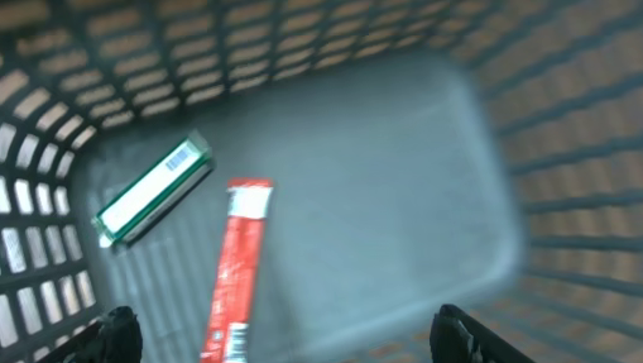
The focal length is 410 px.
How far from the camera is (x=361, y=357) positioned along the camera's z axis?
12.56 inches

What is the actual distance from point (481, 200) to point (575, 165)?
0.081 meters

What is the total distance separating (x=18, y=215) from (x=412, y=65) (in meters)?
0.324

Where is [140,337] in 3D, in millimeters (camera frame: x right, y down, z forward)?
(-43, 37, 93)

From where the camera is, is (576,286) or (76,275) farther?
(576,286)

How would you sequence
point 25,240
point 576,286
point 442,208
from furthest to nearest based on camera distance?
point 442,208, point 576,286, point 25,240

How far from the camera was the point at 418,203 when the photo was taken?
0.361m

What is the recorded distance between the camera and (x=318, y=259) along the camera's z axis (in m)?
0.339

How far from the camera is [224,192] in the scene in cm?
33.2

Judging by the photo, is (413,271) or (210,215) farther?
(413,271)

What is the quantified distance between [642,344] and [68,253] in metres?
0.373

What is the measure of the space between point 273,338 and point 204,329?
0.055m

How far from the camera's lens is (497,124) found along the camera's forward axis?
369mm

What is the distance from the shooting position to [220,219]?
1.079ft

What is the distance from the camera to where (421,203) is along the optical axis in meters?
0.362

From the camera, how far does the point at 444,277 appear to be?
356 millimetres

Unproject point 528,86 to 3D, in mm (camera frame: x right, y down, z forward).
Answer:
(160, -73, 329)

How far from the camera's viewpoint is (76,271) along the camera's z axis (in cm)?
27.5

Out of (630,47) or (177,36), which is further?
(630,47)

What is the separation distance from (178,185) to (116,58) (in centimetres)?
10.2

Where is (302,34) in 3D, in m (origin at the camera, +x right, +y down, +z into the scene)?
(-0.013, -0.100, 0.280)

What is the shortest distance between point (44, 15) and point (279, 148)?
0.647 ft

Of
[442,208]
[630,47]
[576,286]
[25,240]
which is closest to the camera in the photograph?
[25,240]
